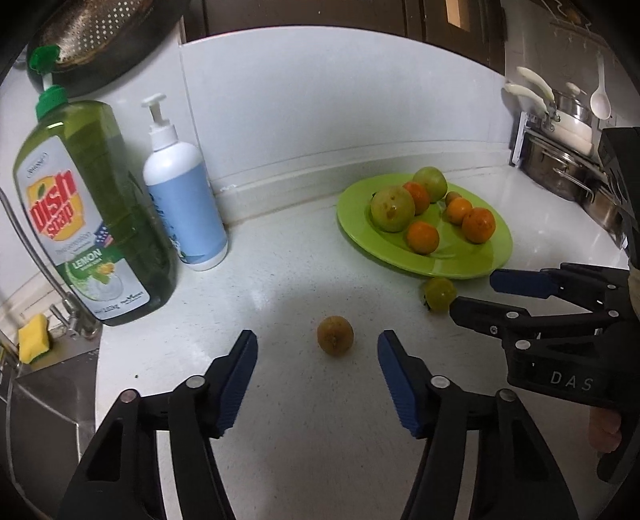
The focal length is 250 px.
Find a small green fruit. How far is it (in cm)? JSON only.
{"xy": [440, 294], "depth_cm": 17.7}
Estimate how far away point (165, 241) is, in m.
0.235
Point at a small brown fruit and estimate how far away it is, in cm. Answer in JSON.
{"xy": [335, 335], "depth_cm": 16.0}
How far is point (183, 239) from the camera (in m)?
0.214
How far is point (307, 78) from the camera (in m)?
0.235
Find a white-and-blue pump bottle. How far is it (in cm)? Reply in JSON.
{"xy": [182, 199], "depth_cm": 18.9}
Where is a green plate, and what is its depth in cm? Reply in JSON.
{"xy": [472, 262], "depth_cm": 20.9}
